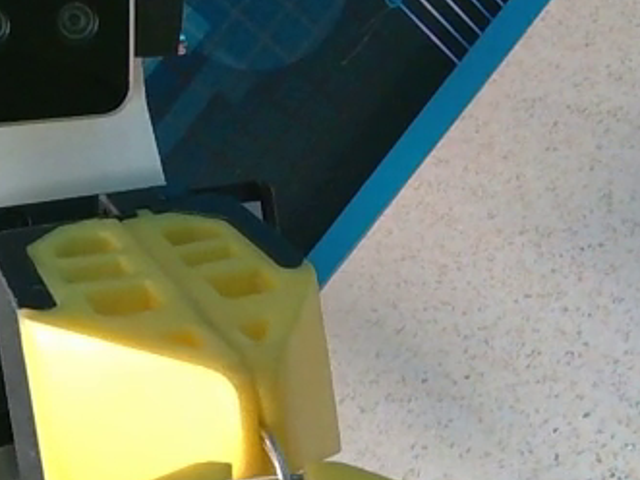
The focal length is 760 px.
**If I drew a straight line from the spot at pixel <279, 244> to the spot at pixel <604, 192>, how long would it be, in millimeters?**
409mm

**What's the camera-distance offset of the spot at pixel <555, 264> beyond the spot at pixel <279, 244>, in millimeters?**
353mm

**What is the Euclidean distance between the spot at pixel <26, 221> and the spot at pixel <115, 393>, in millimeters?**
68mm

**Can you tell me whether the spot at pixel <26, 221> or the spot at pixel <604, 192> is closer to the camera?**
The spot at pixel <26, 221>

**What's the spatial distance between the spot at pixel <74, 95> and the spot at pixel <347, 217>, in millimeters?**
597mm

**depth of the spot at pixel <347, 217>
[millimeters]**
751mm

**What's the depth to the spot at pixel <74, 95>, in millimeters?**
158mm

